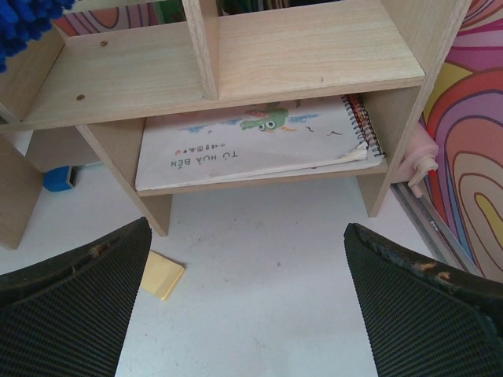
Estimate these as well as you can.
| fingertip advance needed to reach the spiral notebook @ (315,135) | 21.8 cm |
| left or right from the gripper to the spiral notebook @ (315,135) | Right |
